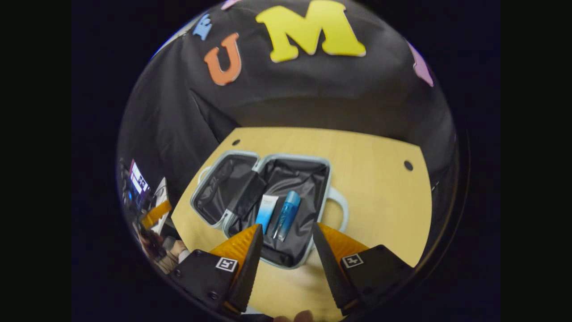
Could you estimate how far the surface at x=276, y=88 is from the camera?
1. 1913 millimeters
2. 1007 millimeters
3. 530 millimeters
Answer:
3
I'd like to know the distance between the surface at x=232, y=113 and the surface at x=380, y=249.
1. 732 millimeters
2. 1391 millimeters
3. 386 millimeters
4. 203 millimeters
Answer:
1
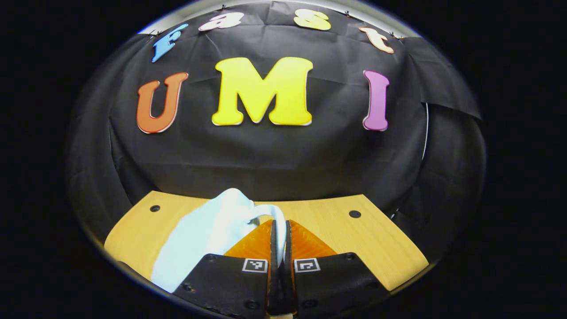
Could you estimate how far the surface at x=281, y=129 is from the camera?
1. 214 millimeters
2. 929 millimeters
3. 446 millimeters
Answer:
3
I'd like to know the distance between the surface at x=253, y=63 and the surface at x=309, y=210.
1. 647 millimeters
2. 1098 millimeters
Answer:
1
